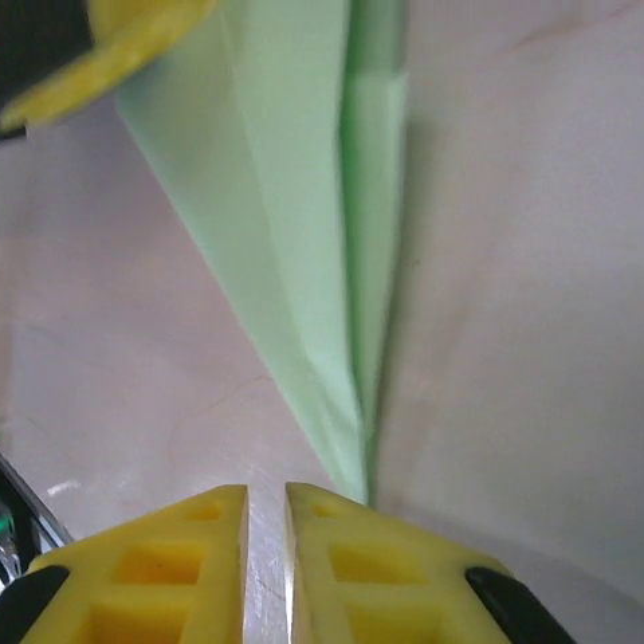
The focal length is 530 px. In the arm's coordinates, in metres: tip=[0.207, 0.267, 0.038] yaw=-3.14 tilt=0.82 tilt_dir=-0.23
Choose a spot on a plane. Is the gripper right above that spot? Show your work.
Plane: at (289, 228)
Spot straight below the gripper: (366, 450)
Gap right in the image ≈ -0.024 m
Gap up in the image ≈ 0.045 m
Image right, in the arm's axes = (cos(yaw), sin(yaw)) = (cos(-3.14), sin(-3.14)) = (-1.000, -0.002)
Image up, in the arm's axes = (-sin(yaw), cos(yaw)) = (0.002, -1.000)
Move = gap right · image right + gap up · image up = -0.024 · (-1.000, -0.002) + 0.045 · (0.002, -1.000) = (0.024, -0.045) m
Goal = tip + move = (0.207, 0.267) + (0.024, -0.045) = (0.231, 0.222) m
Distance to move = √(0.024² + (-0.045)²) = 0.051 m
Lined up (within 0.02 m)? 0.051 ≥ 0.02, so no
